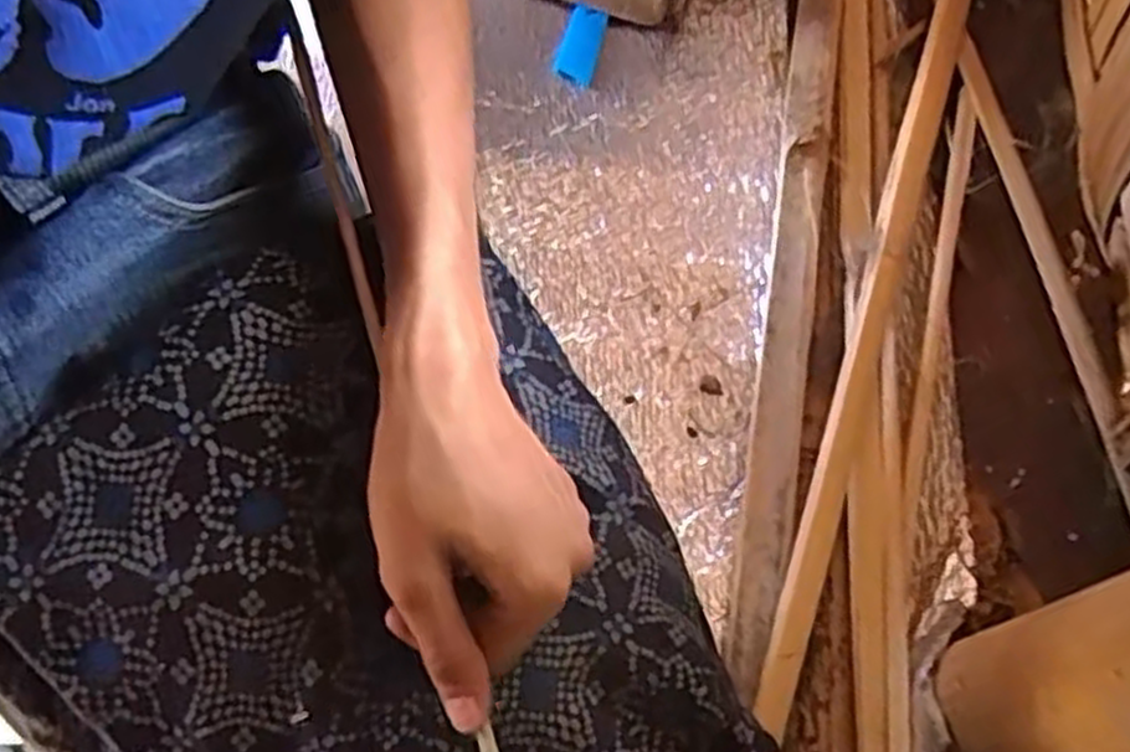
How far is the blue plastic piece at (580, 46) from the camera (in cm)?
63.6
